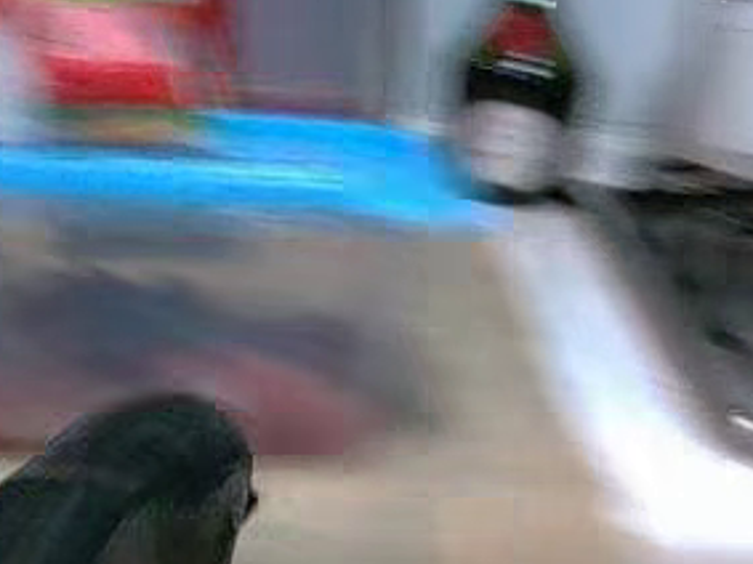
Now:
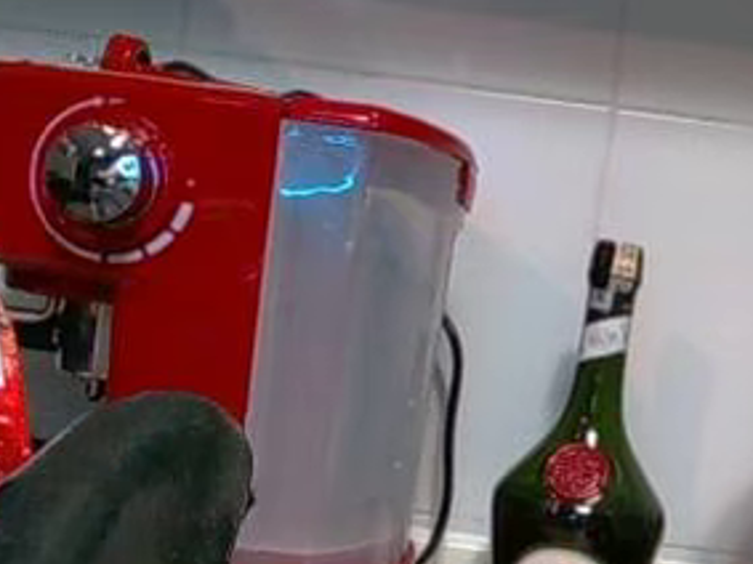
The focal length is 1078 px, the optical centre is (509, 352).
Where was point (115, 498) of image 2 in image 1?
on the gripper
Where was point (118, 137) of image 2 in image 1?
out of view
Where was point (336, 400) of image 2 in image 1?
out of view
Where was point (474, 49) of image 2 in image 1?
out of view
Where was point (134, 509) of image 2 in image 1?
on the gripper
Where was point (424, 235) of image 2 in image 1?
out of view
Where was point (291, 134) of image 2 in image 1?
out of view
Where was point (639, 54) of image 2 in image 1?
out of view
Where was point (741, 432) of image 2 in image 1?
[663, 11]
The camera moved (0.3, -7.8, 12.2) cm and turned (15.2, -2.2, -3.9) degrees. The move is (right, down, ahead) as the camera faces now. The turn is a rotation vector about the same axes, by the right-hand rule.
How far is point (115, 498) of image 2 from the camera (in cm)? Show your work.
Same point in image 1: it moves with the camera, so can't triangulate
Depth ≈ 7.3 cm
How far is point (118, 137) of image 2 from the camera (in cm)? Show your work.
Same point in image 1: out of view, so can't triangulate
Depth ≈ 46.6 cm
